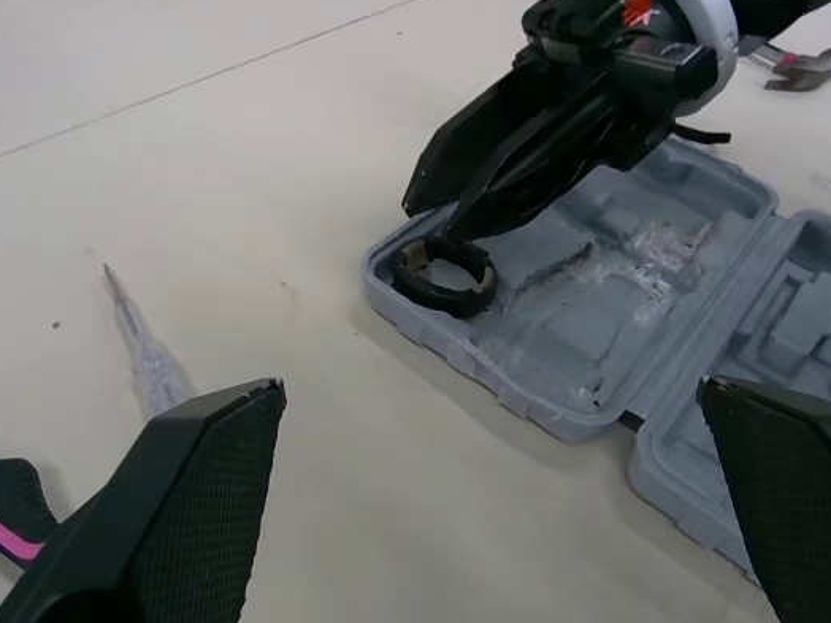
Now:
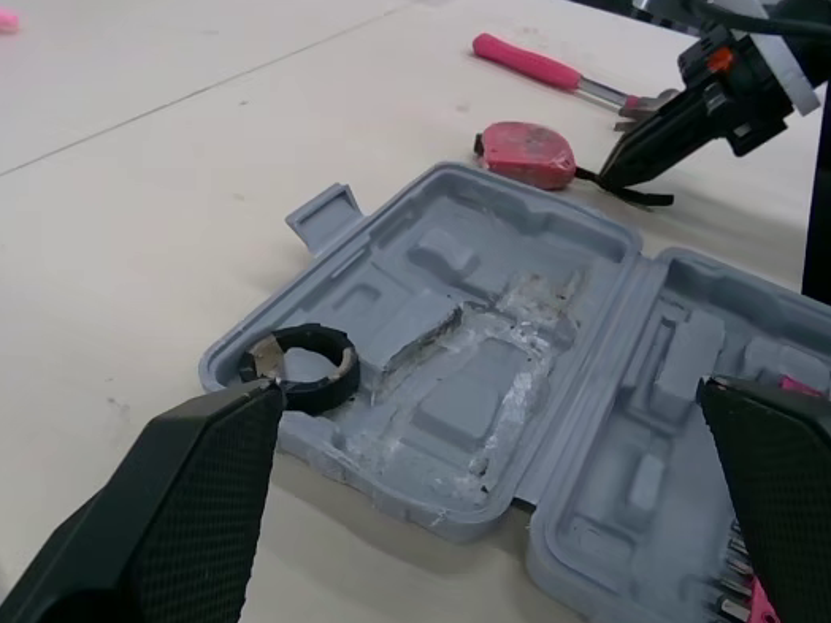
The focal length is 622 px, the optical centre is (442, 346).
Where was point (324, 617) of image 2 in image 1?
[449, 482]
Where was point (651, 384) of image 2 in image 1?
[766, 335]
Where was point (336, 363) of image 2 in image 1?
[478, 279]
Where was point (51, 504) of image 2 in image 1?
[236, 360]
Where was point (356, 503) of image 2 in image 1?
[482, 397]
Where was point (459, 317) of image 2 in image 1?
[589, 251]
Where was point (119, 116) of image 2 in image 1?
[293, 38]
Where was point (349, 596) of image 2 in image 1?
[471, 470]
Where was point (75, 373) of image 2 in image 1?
[255, 258]
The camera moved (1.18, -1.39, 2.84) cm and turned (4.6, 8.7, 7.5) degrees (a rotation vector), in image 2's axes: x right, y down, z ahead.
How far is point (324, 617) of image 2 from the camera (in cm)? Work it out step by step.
Match in image 1: (449, 482)
Lens distortion: small
Corrected for the turn = (449, 482) rotated by (-4.6, -8.7, -7.5) degrees = (375, 541)
Disparity in y = 541 - 617 = -76 px
Pixels from centre = 541 - 346 = 195 px
Depth = (focal length · move down - pixels from centre · move ahead) / disparity = (622 · (-1.39) - 195 · 2.84) / (-76) = (-864.58 - 553.8) / (-76) = -1418.38 / (-76) = 18.7 cm
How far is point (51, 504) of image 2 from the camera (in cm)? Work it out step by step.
Match in image 1: (236, 360)
Lens distortion: small
Corrected for the turn = (236, 360) rotated by (-4.6, -8.7, -7.5) degrees = (130, 448)
Disparity in x = 130 - 51 = 79 px
Pixels from centre = 130 - 442 = -312 px
Depth = (focal length · move right - pixels from centre · move ahead) / disparity = (622 · 1.18 - (-312) · 2.84) / 79 = (733.96 - (-886.08)) / 79 = 1620.04 / 79 = 20.5 cm
